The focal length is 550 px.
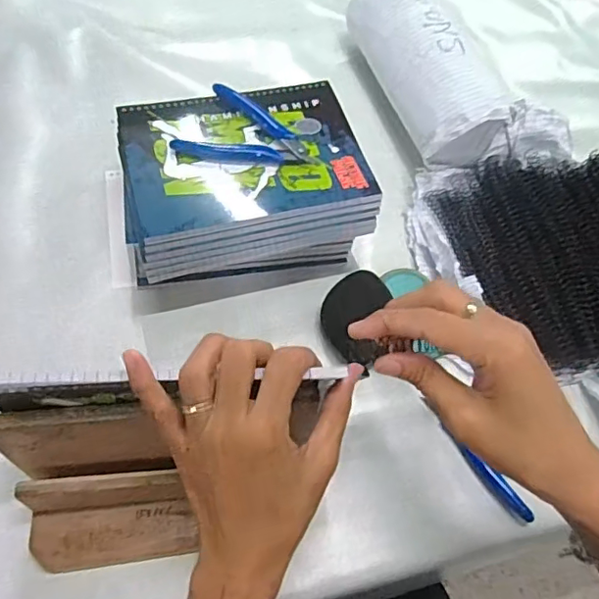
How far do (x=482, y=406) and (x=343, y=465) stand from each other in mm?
177

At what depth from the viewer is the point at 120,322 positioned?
1.570 feet

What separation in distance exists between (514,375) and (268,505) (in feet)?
0.472

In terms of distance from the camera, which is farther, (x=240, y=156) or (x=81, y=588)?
(x=240, y=156)

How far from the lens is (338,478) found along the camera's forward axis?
42.7 centimetres

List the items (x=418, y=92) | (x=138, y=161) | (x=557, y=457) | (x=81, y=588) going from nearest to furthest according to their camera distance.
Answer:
(x=557, y=457) < (x=81, y=588) < (x=138, y=161) < (x=418, y=92)

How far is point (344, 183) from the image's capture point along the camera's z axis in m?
0.469

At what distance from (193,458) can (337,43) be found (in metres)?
0.584

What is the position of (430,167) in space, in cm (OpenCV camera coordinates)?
(13.8, -13.8, 58.7)

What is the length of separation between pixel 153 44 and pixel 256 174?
0.308 metres

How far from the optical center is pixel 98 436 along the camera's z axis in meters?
0.330

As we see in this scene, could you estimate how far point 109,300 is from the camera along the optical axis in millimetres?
489

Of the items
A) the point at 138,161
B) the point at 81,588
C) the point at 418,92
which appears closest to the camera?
the point at 81,588

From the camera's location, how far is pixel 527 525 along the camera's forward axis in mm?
414

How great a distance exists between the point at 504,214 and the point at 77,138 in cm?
44.0

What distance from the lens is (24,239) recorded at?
1.687 ft

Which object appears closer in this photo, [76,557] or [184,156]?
[76,557]

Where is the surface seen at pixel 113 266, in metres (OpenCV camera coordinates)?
(-0.170, -0.030, 0.507)

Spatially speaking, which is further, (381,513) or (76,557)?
(381,513)

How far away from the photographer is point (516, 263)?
51.8 centimetres

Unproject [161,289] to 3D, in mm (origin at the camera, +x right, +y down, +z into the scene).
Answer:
(-126, -9, 503)

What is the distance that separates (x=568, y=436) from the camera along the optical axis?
11.08 inches

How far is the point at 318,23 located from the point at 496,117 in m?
0.301
